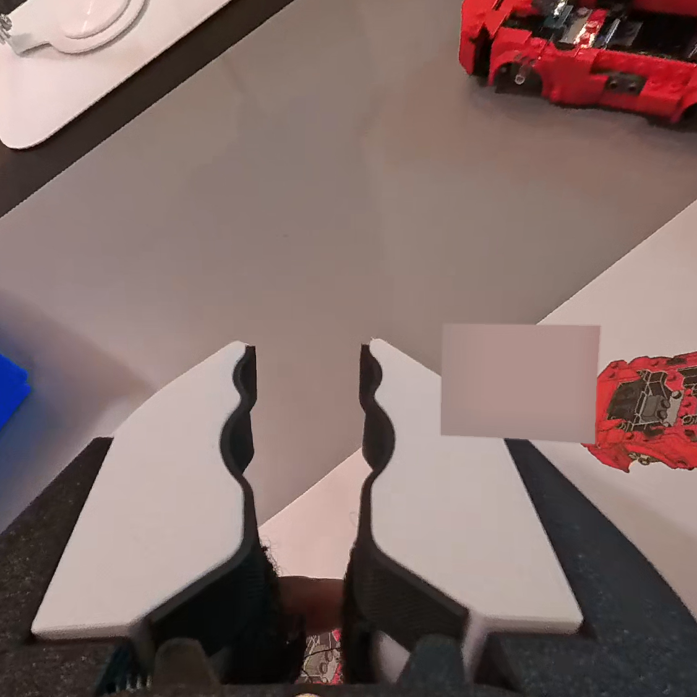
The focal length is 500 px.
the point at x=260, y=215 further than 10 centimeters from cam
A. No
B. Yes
B
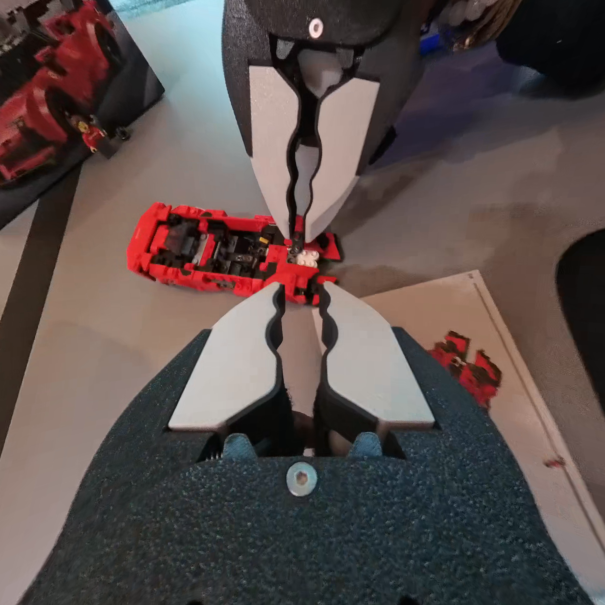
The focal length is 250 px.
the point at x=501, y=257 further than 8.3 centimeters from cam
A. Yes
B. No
A
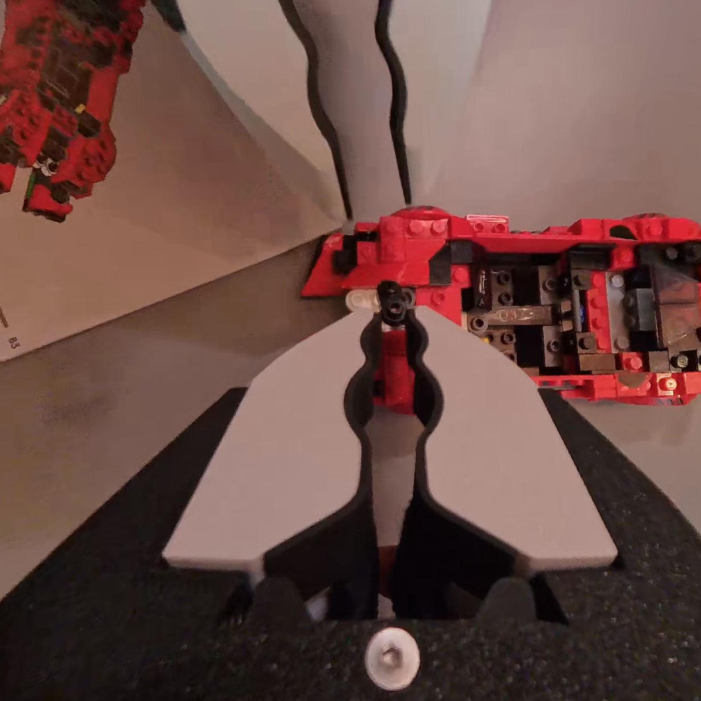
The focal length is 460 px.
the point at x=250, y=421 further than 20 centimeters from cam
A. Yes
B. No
B
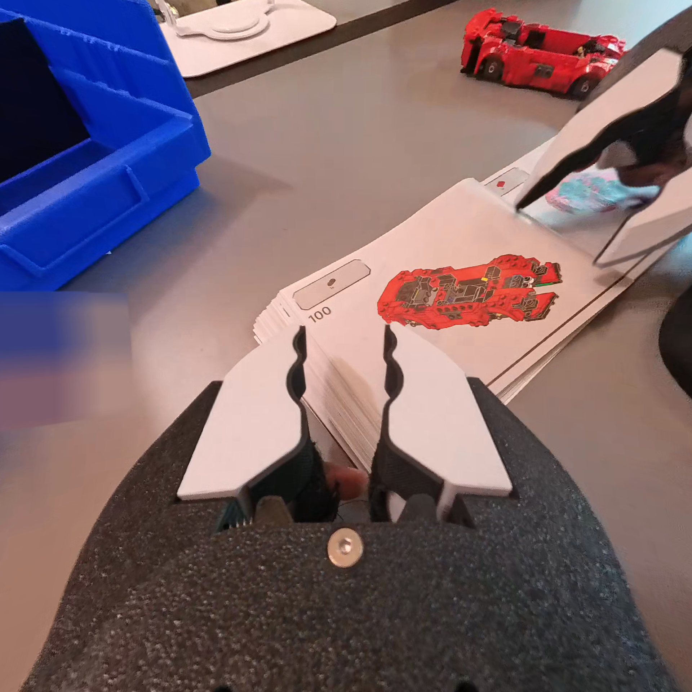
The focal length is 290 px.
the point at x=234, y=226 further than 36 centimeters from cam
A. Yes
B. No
B
